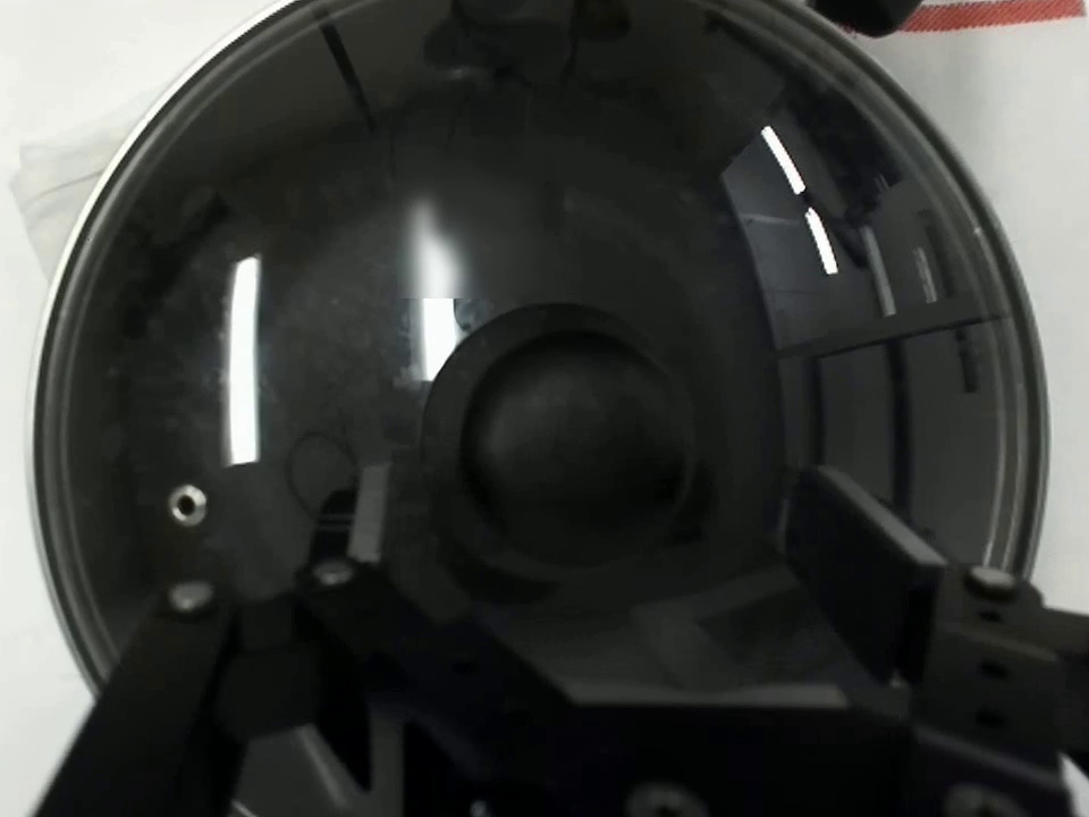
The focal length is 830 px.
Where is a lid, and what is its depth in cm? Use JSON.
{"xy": [540, 264], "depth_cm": 28.6}
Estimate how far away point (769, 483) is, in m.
0.283
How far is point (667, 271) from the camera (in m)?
0.284
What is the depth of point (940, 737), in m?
0.083
